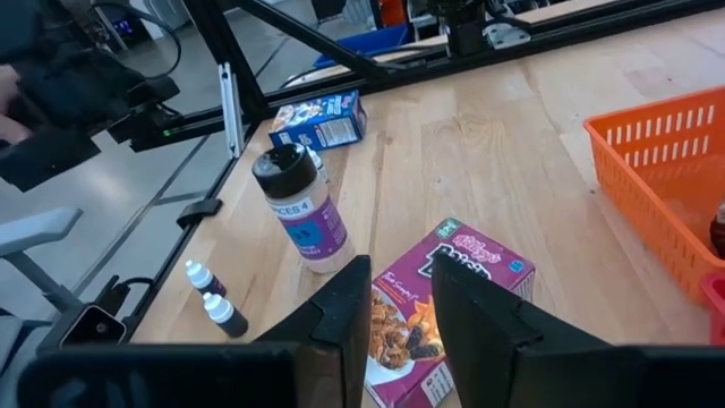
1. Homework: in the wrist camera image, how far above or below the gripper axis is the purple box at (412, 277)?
Down 7.3 centimetres
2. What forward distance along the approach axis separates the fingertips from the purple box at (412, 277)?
Around 11.3 centimetres
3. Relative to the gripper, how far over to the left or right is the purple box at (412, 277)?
Right 2.1 centimetres
